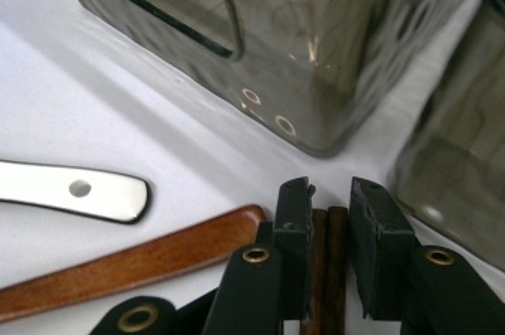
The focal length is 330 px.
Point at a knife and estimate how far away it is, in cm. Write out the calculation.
Location: (179, 253)
Edge pixels: (115, 253), (128, 290)
Size in the image = √((128 − 115)² + (290 − 253)²) = 39 px
Physical size ≈ 1.2 cm
Distance from the camera = focal length × physical size / size in the image = 330 × 1.2 / 39 = 10.2 cm
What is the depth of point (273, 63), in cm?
9.0
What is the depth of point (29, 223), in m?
0.113
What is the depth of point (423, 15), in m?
0.108
